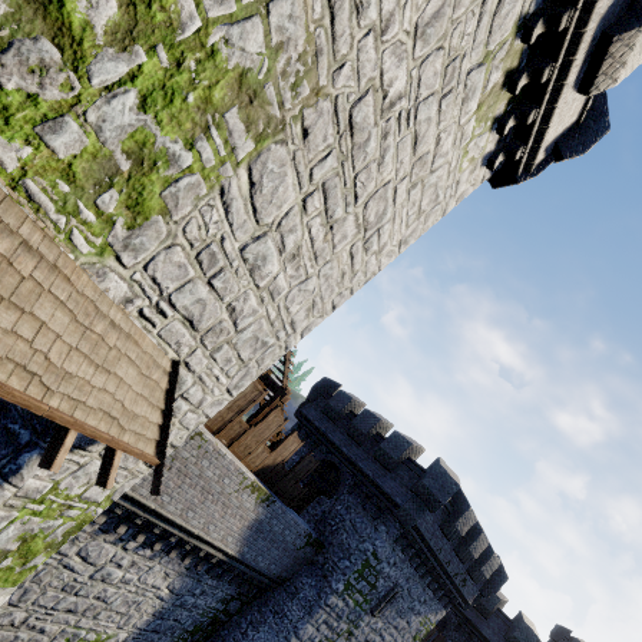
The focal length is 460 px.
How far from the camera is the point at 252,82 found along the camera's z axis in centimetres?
491

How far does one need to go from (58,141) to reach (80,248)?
3.93 ft

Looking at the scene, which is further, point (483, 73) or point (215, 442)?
point (215, 442)

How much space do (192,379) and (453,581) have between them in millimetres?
23664

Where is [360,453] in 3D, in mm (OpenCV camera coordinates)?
(2044, 7161, 25222)

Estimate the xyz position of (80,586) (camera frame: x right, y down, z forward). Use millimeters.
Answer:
(-7372, 8113, 13704)

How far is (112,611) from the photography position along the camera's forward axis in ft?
50.2

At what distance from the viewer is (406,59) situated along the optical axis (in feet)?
21.2

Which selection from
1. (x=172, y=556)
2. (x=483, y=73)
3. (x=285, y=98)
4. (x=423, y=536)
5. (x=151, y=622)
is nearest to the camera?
(x=285, y=98)

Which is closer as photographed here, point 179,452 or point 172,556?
point 179,452

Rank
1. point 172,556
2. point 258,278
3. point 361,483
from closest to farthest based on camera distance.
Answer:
point 258,278 → point 172,556 → point 361,483

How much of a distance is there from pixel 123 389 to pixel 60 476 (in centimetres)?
235

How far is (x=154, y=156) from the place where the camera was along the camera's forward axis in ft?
15.2

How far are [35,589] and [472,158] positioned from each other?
1605 centimetres

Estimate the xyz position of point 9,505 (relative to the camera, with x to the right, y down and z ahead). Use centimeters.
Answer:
(-467, 275, 660)

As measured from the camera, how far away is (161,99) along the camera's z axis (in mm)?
4288

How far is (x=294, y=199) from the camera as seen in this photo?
6.72m

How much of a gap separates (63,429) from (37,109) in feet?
11.5

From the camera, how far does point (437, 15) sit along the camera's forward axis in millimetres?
6335

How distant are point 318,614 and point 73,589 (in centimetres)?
1161

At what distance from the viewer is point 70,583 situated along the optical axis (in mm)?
13361

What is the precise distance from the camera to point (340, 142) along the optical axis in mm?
6620

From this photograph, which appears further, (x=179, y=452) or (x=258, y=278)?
(x=179, y=452)
